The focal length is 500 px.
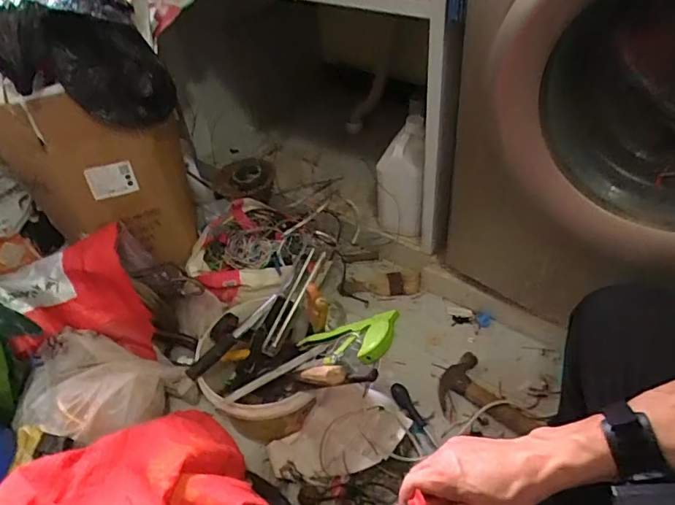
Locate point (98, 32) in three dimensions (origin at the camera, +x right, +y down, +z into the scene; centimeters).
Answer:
(-37.1, -34.2, 77.4)

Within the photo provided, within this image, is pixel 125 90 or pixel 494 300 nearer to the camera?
pixel 125 90

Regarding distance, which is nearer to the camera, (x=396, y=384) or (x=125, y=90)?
(x=125, y=90)

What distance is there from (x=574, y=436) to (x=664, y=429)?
0.069 meters

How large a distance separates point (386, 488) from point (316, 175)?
35.32 inches

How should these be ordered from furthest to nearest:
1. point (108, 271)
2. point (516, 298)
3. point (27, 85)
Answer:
point (516, 298), point (108, 271), point (27, 85)

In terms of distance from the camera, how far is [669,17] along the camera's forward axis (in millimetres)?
770

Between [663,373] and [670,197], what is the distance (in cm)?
32.2

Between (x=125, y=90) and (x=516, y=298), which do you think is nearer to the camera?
(x=125, y=90)

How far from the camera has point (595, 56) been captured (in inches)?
26.91

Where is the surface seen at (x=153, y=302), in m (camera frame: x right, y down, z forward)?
(-0.344, 0.093, 0.929)

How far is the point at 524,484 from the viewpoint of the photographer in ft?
1.410

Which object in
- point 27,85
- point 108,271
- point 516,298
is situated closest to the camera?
point 27,85

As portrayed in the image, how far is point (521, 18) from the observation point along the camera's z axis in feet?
2.199

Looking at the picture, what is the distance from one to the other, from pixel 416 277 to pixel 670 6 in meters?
0.651

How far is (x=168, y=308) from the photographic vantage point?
0.952 metres

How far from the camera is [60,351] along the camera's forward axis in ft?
2.967

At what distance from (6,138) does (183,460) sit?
25.21 inches

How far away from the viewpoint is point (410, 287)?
1.139 m

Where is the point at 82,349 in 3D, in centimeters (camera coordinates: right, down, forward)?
(-44.8, 17.0, 87.6)

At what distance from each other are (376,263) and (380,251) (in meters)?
0.030

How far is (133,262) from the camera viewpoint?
97.8 centimetres

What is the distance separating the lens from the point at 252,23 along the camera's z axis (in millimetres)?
1104
